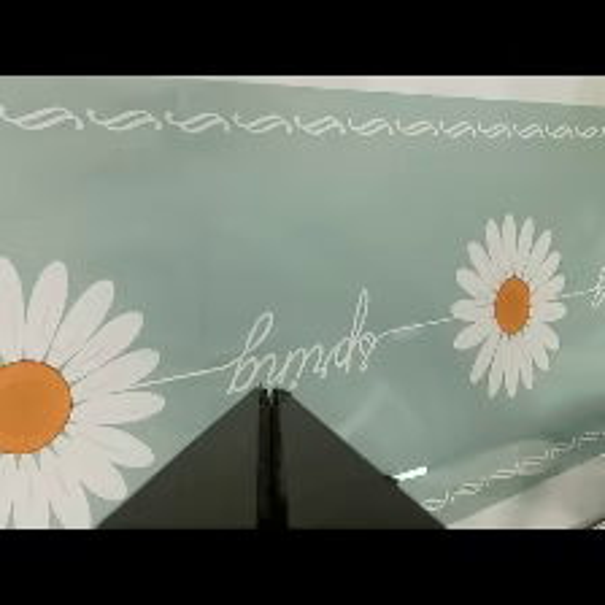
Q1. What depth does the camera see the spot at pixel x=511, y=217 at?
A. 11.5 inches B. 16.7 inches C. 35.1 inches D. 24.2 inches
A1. B.

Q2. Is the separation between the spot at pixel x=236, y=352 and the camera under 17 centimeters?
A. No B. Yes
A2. A.

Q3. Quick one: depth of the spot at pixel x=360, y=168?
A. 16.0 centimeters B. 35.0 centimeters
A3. B.

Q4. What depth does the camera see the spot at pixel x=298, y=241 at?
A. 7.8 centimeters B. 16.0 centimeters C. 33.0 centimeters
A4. C.

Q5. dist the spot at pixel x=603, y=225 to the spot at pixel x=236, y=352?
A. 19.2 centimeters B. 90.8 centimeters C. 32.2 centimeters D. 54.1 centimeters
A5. C.

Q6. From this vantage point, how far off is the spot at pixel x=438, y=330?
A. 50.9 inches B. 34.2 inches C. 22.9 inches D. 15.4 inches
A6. D.

